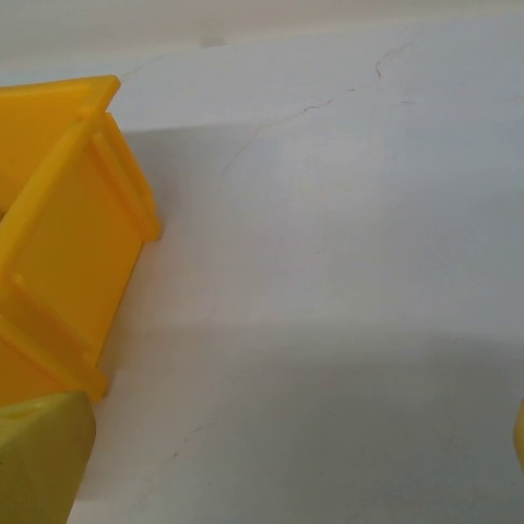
The lateral correction needed for the yellow-orange bin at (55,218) is to the left.
Along the tool axis, the yellow-orange bin sits beyond the tool tip by 2.9 in.
